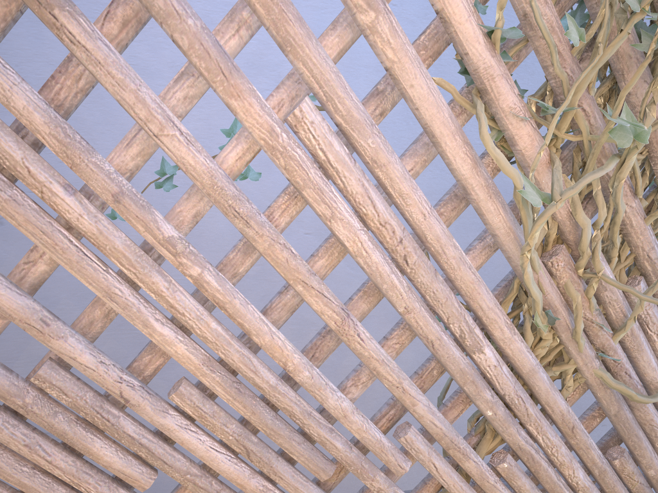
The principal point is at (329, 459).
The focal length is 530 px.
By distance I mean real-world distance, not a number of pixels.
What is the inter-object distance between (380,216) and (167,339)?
29 cm

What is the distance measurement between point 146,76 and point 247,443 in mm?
1632

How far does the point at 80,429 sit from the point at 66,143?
29cm

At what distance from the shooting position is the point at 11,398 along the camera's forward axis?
1.89ft

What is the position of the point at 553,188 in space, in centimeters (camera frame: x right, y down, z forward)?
(27, -32, 63)

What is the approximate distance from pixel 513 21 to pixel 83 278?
2045 mm

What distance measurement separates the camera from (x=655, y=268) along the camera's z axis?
78cm

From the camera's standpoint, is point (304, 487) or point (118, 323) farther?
point (118, 323)

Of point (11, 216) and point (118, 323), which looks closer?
point (11, 216)

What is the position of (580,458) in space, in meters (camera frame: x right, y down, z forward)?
(0.43, 0.00, 0.91)

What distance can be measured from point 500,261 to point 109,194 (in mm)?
1957

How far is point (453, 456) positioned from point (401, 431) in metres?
0.10

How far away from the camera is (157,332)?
0.59 meters

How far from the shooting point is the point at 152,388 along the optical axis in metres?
2.09

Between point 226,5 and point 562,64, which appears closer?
point 562,64

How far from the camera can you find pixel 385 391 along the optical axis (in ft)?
7.55

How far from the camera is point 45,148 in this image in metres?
1.71

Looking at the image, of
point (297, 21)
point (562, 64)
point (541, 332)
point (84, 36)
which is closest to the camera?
point (84, 36)

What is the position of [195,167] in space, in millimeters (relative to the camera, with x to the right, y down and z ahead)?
(-138, -300, 544)

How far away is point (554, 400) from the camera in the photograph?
2.67 ft

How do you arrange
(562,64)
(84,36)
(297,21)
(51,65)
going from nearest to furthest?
(84,36)
(297,21)
(562,64)
(51,65)

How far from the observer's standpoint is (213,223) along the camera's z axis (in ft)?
6.21

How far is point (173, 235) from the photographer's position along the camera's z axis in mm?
563
